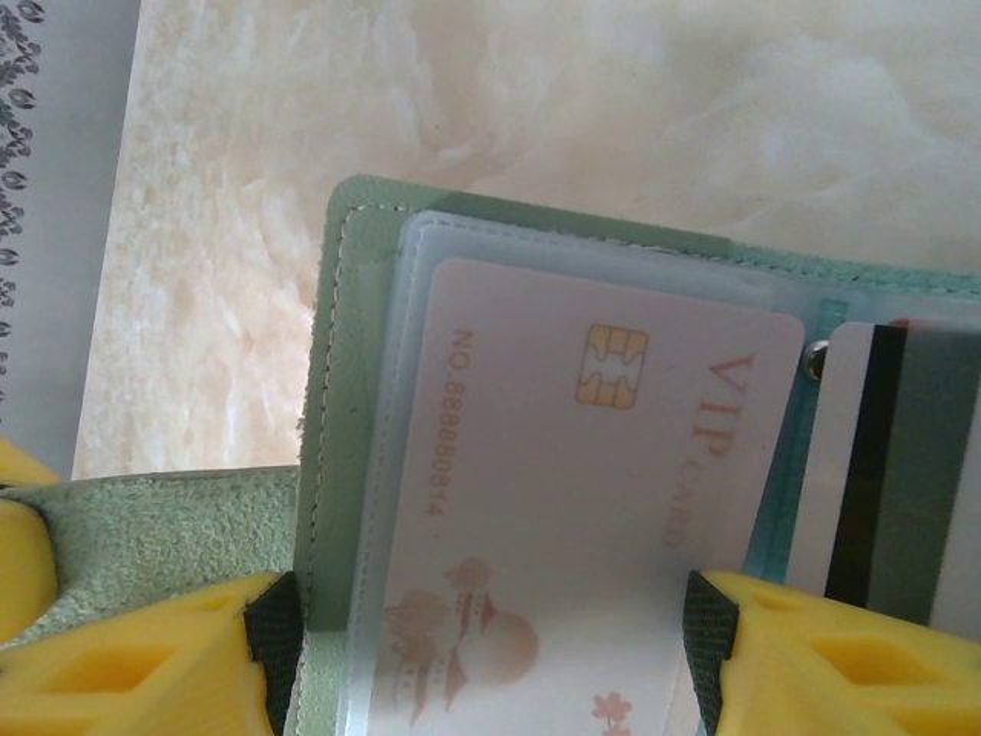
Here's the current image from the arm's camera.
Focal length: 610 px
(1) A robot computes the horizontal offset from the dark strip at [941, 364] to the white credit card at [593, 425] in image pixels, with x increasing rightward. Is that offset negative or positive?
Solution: Negative
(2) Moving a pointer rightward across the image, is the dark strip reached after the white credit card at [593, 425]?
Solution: Yes
